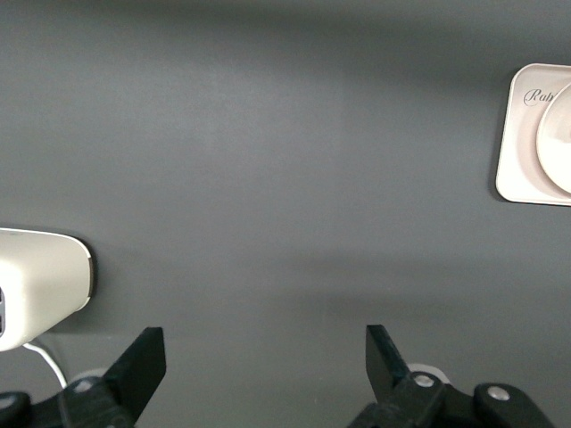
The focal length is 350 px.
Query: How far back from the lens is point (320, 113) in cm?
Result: 55.9 centimetres from the camera.
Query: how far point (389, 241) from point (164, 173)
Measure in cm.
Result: ~39.5 centimetres
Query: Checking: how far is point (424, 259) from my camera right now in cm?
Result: Somewhere near 59.7 centimetres.
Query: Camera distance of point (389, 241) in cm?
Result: 59.1 centimetres.
